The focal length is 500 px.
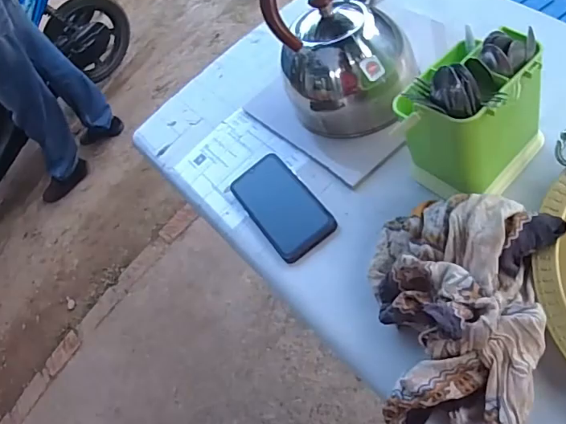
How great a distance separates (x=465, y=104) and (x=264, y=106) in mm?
391

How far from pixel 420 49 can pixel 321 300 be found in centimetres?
36.6

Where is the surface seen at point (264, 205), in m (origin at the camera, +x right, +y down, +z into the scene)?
(-0.024, -0.008, 0.631)

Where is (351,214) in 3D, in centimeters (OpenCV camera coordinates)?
(8.0, 0.3, 58.4)

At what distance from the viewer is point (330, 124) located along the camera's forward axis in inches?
25.76

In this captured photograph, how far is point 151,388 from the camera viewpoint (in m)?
1.350

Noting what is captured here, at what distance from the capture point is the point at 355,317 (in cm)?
52.0

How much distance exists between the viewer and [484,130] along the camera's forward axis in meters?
0.432

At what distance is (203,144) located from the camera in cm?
75.8

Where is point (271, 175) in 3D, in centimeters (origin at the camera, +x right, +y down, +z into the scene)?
(-1.6, -4.9, 65.2)

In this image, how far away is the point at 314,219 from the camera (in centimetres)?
59.4

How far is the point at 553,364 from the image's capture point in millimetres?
401

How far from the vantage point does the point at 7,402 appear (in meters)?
1.591

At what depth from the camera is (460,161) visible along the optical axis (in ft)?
1.562
